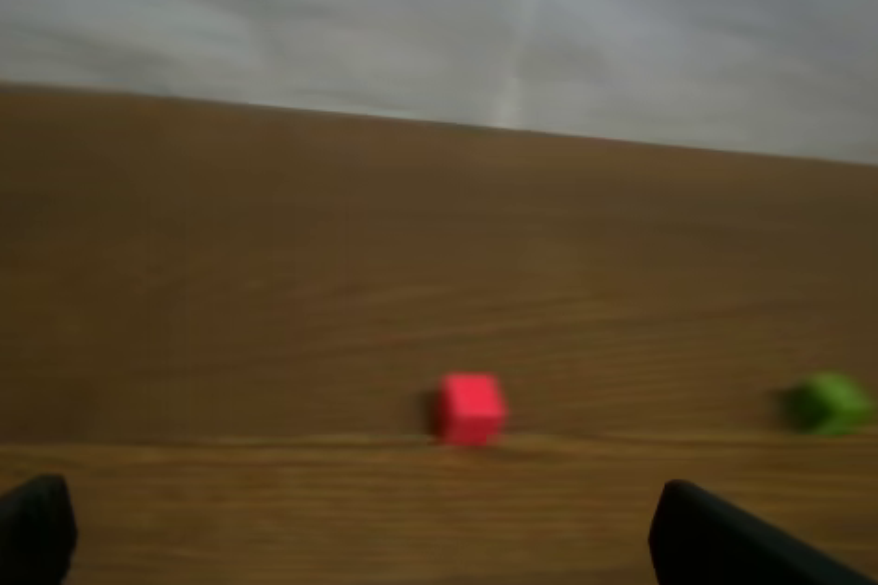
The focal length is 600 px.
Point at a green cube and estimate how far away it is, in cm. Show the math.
Location: (825, 402)
Opposite edges: (799, 428), (856, 385)
Span in the image = √((856 - 799)² + (428 - 385)²) = 71 px
Real span ≈ 4.2 cm
Distance = focal length × real span / span in the image = 600 × 4.2 / 71 = 35.5 cm
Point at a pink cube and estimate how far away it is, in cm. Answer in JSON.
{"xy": [470, 407], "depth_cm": 30.6}
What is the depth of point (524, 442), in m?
0.32
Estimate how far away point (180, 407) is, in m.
0.31
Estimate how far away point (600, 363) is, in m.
0.38
